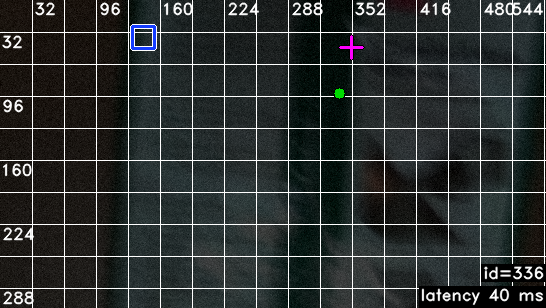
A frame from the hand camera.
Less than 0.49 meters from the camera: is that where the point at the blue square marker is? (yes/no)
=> Yes.
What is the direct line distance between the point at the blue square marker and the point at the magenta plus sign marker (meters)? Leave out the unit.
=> 0.066
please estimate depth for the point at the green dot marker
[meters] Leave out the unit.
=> 0.202
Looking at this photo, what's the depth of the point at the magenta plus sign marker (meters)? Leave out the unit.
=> 0.202
